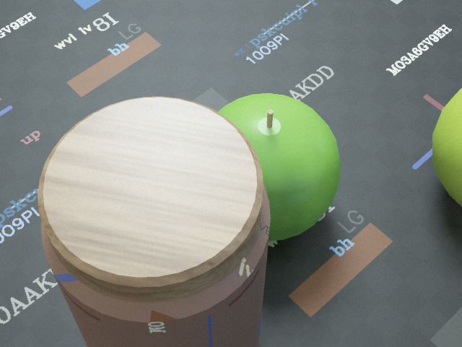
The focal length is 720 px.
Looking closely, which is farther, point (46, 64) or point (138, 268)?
point (46, 64)

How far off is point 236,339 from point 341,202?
0.14m

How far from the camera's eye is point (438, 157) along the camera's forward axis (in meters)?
0.35

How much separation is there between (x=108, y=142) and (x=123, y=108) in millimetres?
14

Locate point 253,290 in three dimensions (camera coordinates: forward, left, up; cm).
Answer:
(23.4, -0.7, -3.8)

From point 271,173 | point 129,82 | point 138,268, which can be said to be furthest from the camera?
point 129,82

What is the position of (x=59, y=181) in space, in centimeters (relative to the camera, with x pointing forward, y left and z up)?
(21.4, 5.1, -0.2)

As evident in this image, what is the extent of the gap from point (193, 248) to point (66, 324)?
15.8 cm

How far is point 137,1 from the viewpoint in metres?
0.45

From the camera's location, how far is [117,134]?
22.3cm

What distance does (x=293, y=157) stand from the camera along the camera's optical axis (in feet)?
1.03

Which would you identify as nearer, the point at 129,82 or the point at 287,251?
the point at 287,251

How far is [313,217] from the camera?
0.33m

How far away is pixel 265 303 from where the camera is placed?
0.34 metres

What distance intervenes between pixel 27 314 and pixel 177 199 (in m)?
0.16

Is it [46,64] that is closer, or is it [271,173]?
[271,173]

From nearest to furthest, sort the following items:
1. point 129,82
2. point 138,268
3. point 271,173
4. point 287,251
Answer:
point 138,268
point 271,173
point 287,251
point 129,82

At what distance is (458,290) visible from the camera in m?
0.35

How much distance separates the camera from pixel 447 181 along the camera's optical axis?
34.4 centimetres

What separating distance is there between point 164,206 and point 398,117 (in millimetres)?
229

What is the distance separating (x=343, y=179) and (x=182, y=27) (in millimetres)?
142

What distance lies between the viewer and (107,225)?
0.20 meters

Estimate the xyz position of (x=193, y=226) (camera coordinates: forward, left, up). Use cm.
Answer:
(20.5, 1.1, -1.5)
